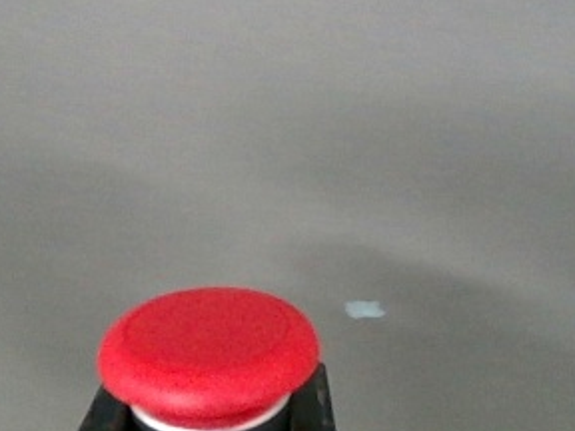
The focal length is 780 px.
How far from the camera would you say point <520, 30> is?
22.3 cm
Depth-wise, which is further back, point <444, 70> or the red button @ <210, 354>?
point <444, 70>
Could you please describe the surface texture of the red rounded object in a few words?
Finely speckled, matte
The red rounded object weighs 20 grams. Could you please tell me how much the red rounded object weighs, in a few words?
20 grams
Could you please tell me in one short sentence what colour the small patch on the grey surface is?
The small patch is light blue.
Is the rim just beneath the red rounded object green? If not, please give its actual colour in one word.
White
